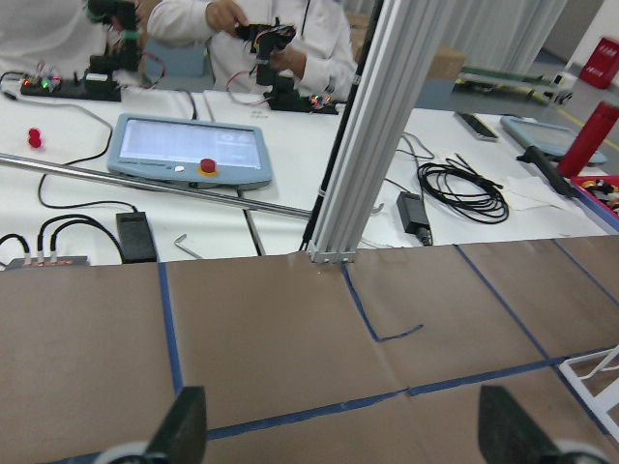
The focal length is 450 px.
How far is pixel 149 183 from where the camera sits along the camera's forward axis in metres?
0.73

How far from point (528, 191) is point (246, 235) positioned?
0.73 m

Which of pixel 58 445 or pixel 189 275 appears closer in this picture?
pixel 58 445

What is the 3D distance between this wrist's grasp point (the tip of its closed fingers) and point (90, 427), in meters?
0.34

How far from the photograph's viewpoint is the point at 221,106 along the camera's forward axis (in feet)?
3.31

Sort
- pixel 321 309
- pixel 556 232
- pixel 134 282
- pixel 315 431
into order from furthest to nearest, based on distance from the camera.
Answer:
1. pixel 556 232
2. pixel 321 309
3. pixel 134 282
4. pixel 315 431

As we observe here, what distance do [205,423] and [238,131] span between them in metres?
0.81

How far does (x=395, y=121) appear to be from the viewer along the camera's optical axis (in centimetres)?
50.1

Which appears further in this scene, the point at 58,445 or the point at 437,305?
the point at 437,305

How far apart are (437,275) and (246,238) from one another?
0.30m

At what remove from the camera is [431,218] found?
35.50 inches

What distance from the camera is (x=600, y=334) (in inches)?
25.89

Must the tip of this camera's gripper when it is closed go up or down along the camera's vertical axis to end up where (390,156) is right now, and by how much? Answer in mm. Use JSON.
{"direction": "up", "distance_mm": 149}

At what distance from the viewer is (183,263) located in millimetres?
560

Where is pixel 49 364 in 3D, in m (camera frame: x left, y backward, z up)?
(0.256, -0.433, -0.130)

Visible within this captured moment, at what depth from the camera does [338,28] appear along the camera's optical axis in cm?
121.7

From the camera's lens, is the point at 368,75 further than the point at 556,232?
No

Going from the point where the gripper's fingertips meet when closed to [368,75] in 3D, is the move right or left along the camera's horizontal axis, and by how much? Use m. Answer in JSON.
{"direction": "right", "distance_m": 0.046}

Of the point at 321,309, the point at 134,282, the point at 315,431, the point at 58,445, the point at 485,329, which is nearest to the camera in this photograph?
the point at 58,445

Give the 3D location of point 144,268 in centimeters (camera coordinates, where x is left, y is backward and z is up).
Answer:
(20.5, -54.2, -4.5)

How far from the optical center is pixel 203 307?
521 millimetres

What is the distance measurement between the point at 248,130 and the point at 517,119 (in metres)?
0.91

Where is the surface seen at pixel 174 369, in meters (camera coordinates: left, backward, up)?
(0.143, -0.460, -0.142)

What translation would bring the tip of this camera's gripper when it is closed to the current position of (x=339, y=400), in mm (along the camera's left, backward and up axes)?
(-16, -320, -123)

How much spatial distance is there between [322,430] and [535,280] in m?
0.45

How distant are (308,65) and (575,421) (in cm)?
94.6

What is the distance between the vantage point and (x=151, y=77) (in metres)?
1.04
